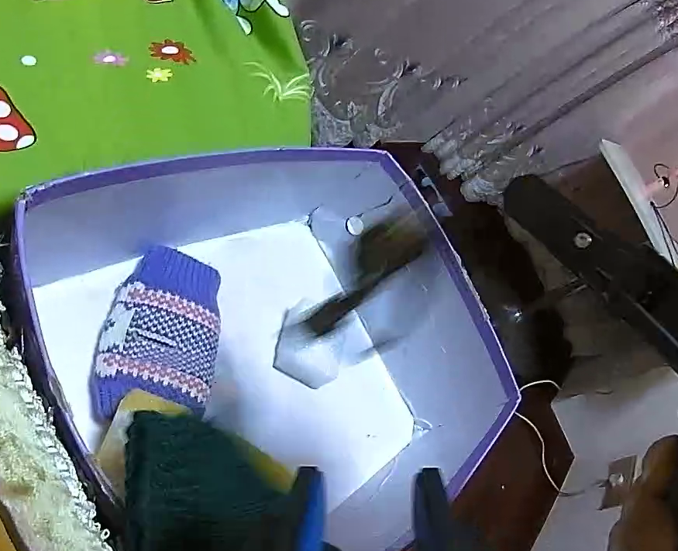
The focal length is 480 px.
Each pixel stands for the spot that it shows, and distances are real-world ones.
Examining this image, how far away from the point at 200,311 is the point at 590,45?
61.31 inches

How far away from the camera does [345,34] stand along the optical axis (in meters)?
0.882

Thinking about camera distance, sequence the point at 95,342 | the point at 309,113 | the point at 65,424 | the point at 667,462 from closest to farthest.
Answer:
the point at 667,462 < the point at 65,424 < the point at 95,342 < the point at 309,113

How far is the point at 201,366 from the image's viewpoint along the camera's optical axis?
0.304 meters

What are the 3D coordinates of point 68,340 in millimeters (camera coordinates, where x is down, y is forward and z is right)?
(34, 265, -171)

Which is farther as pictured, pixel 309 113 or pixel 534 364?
pixel 534 364

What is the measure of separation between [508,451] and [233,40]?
1.380 meters

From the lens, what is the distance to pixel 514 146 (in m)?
1.610

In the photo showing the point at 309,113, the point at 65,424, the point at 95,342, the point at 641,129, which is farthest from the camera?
the point at 641,129

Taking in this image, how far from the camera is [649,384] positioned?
1.270 meters

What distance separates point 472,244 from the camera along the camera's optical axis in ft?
5.785

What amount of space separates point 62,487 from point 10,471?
1.9cm

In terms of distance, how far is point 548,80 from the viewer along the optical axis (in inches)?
56.07

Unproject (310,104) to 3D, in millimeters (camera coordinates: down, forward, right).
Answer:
(-142, 376, -24)

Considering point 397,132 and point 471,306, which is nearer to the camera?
point 471,306

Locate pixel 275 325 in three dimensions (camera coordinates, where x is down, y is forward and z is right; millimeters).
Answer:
(40, 386, -52)

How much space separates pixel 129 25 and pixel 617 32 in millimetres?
1529

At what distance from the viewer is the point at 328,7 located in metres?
0.825

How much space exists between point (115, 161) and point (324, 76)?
0.832 metres

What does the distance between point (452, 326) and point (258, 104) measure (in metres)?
0.241

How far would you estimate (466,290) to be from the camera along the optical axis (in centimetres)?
39.0

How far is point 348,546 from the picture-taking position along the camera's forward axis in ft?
0.841

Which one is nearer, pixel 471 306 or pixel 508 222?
pixel 471 306
